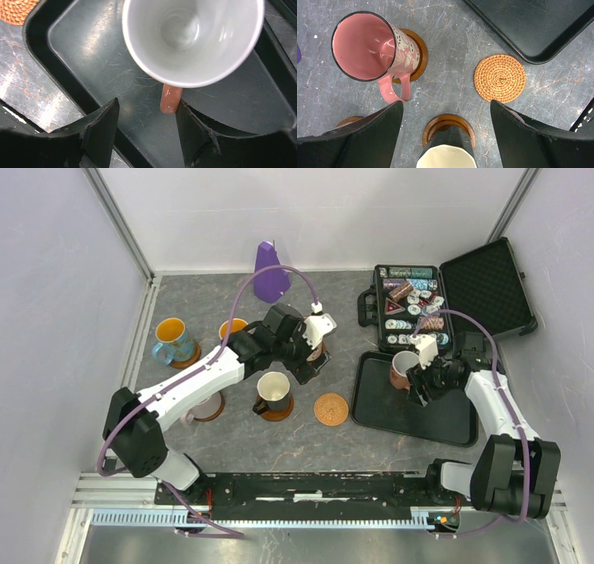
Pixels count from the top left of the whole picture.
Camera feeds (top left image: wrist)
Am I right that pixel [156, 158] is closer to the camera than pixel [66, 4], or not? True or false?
False.
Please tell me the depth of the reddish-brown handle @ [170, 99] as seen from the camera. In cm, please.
13.8
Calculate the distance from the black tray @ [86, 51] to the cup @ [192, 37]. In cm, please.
14.0
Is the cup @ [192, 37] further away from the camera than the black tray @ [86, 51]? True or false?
False.
